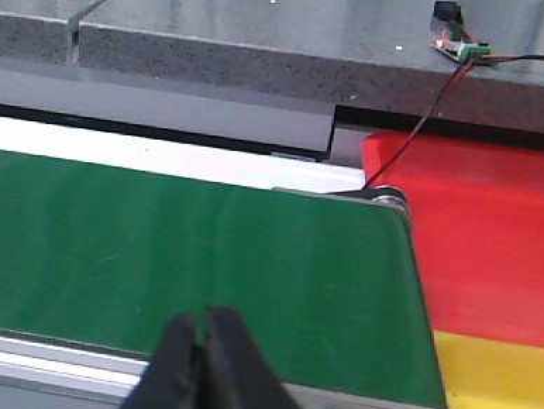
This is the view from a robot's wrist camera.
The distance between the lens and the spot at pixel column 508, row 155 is 22.9 inches.
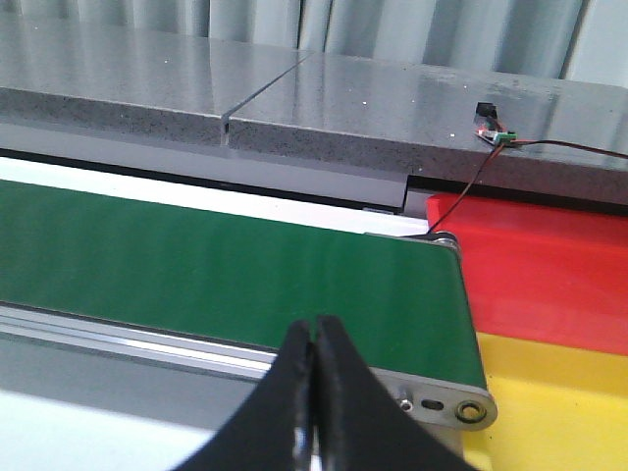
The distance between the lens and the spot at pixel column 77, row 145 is 24.8 inches.
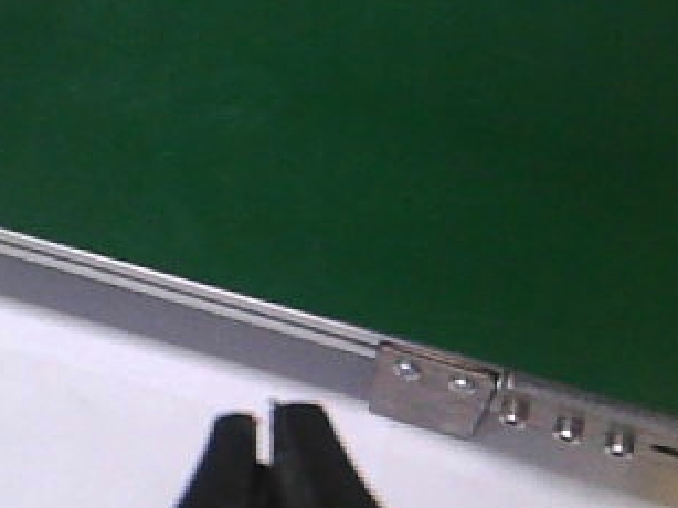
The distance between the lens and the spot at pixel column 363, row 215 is 12.3 inches.
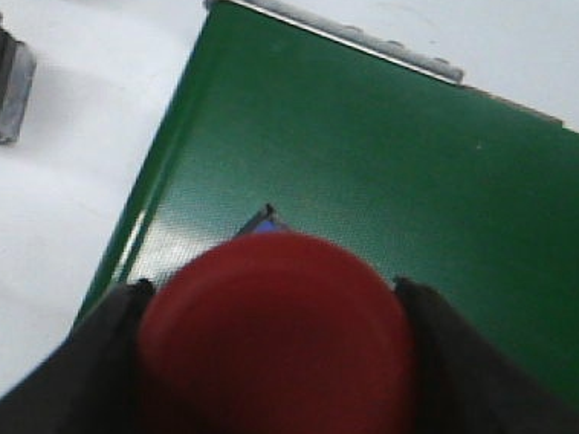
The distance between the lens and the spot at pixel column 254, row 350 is 4.1 inches.
